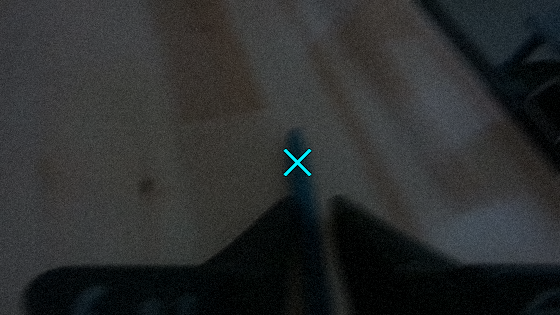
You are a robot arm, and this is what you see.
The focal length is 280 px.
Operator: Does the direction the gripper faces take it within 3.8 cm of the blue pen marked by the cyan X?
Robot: Yes.
